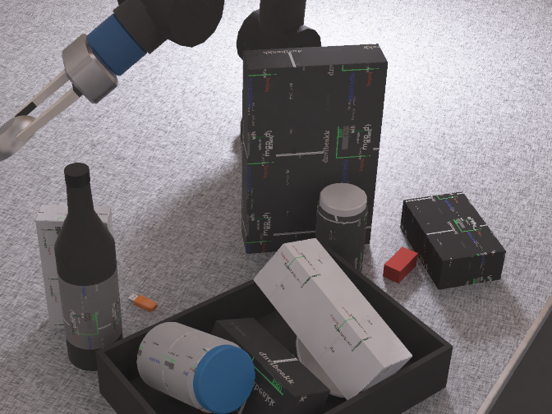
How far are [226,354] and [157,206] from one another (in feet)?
1.730

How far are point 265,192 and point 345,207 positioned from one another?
13.4 cm

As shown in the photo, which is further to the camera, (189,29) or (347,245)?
(347,245)

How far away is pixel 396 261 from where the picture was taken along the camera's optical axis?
5.069ft

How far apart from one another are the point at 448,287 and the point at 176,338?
473 millimetres

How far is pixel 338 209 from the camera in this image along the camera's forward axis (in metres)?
1.457

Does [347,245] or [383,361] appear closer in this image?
[383,361]

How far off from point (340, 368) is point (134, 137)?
74.9cm

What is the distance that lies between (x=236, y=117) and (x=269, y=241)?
413 mm

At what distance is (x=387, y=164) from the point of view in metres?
1.804

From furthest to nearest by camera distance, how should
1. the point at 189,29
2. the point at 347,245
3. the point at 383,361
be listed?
the point at 347,245 > the point at 189,29 > the point at 383,361

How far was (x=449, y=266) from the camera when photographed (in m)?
1.507

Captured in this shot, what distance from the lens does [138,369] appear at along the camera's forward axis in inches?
50.99

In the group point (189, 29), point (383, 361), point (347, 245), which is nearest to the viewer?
point (383, 361)

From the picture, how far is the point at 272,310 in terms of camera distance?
147.4 centimetres

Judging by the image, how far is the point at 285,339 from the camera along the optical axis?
4.693 ft

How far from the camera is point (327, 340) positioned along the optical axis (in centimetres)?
127.9

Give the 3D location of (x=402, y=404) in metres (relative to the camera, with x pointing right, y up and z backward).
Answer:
(0.164, -0.255, -1.318)

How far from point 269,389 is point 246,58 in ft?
1.539

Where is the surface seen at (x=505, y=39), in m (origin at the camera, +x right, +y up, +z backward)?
(0.500, 0.366, -2.219)

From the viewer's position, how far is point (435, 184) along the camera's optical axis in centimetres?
175.8

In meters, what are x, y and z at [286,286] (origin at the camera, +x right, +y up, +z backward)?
(0.013, -0.102, -1.309)
